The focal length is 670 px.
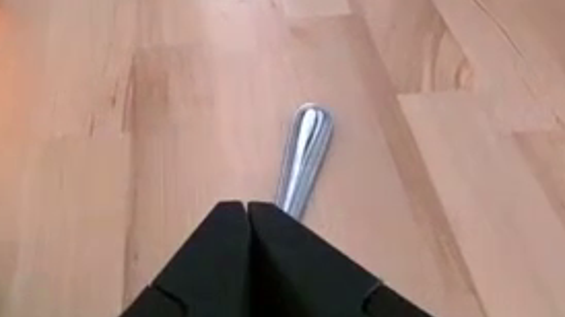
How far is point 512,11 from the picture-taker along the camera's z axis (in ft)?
1.388

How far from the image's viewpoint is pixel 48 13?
0.418m

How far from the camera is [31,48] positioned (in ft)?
1.278

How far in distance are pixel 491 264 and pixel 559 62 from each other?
15.1 cm

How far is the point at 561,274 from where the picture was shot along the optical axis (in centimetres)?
28.6

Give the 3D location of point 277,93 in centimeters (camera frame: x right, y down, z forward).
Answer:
(-0.4, -3.5, 36.3)

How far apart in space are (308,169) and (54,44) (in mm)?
184

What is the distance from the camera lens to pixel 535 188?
0.318 metres

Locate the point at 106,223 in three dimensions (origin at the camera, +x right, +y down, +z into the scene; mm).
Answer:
(-80, 29, 295)

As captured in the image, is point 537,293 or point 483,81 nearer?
point 537,293

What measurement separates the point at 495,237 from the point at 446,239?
0.81 inches

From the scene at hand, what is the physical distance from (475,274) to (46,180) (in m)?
0.196

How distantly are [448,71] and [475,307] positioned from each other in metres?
0.151

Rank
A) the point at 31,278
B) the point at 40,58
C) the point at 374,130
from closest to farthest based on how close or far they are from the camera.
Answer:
the point at 31,278 → the point at 374,130 → the point at 40,58

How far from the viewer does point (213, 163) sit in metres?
0.324

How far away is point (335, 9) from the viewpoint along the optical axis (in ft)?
1.386

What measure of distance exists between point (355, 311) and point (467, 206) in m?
0.250

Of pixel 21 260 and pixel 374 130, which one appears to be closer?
pixel 21 260

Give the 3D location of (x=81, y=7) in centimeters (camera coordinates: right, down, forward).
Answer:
(-13.2, -10.0, 42.3)

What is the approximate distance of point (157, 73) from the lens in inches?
14.76

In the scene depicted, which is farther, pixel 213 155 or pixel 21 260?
pixel 213 155

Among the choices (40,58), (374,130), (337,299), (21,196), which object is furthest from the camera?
(40,58)

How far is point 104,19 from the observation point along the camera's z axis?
0.413m
